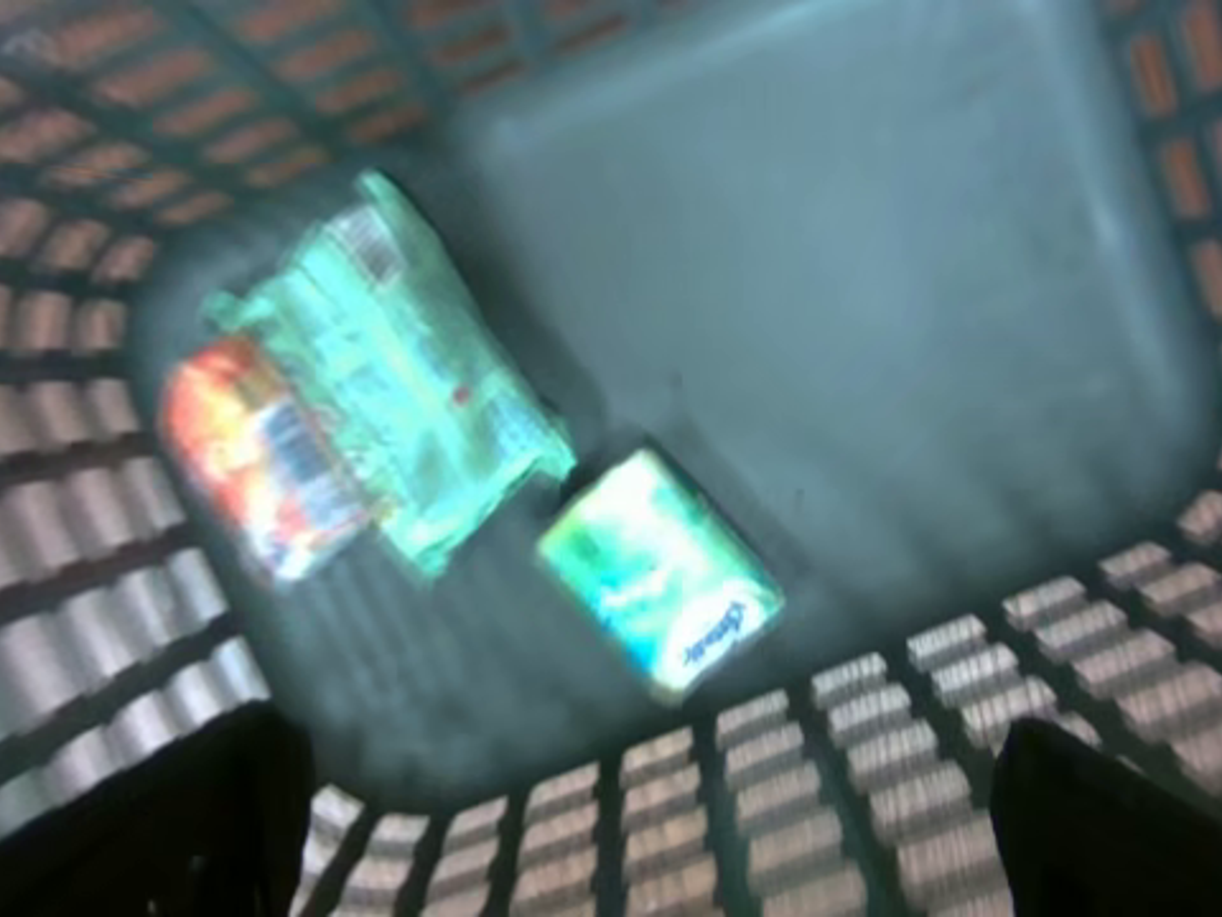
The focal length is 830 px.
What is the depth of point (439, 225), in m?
0.299
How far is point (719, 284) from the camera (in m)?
0.303
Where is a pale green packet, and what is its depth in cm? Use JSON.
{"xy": [362, 319], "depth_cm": 28.1}
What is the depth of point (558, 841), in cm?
27.2
